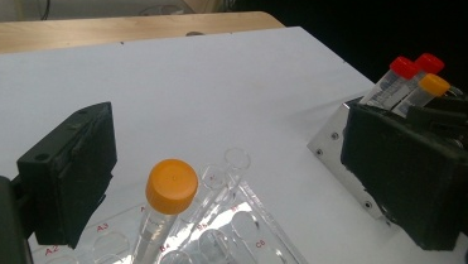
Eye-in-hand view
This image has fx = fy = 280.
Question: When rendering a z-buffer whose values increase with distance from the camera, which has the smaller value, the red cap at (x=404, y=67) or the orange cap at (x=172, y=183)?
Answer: the orange cap

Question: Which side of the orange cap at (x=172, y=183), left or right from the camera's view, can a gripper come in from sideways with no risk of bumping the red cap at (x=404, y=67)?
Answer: left

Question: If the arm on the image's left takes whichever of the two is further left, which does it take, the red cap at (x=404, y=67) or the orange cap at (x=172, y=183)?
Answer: the orange cap

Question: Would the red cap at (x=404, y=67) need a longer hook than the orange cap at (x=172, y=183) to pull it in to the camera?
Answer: yes

